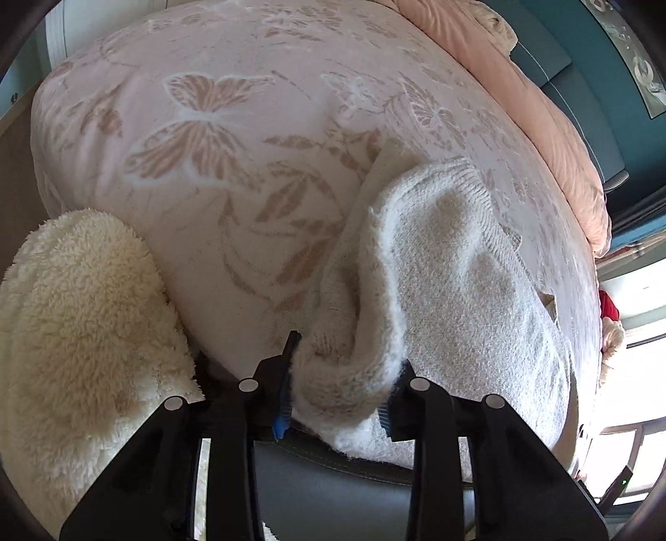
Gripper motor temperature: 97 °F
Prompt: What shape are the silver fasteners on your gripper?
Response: They are round.

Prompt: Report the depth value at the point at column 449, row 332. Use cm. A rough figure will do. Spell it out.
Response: seventeen centimetres

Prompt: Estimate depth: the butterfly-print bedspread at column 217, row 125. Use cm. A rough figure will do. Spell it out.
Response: fourteen centimetres

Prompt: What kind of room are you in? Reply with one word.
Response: Bedroom

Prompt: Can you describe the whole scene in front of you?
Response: I'm looking at a bed with a pale pink, butterfly-patterned cover, and my black gripper is holding a light, soft cloth at its edge. A fluffy cream item is on the left, and a bright window is on the right. The wall near the head of the bed is teal, with part of a picture on it.

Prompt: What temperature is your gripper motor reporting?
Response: My gripper motor is reporting 97 °F.

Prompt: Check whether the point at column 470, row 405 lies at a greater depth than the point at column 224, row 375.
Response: nope

